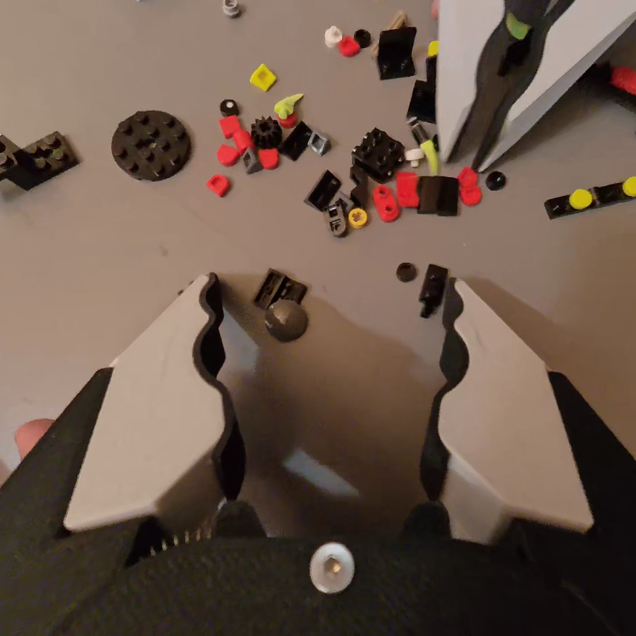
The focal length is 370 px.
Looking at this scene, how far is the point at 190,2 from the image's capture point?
0.18 meters

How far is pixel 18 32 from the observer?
0.18m

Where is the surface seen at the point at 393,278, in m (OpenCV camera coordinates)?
(0.032, -0.016, 0.151)

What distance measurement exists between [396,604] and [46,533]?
0.175 feet

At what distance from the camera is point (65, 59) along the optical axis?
0.571 ft

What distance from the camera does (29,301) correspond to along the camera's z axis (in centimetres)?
15.4

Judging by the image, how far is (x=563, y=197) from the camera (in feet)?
0.49

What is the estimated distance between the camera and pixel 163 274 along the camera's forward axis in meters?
0.15

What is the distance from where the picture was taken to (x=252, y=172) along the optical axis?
161mm

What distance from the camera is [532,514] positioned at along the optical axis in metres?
0.06

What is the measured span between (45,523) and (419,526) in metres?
0.06

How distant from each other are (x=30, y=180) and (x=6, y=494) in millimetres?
142

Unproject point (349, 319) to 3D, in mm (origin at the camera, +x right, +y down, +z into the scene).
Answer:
(14, 0, 149)

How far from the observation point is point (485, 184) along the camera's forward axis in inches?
6.18

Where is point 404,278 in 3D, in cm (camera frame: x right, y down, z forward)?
(3.6, -1.6, 14.8)
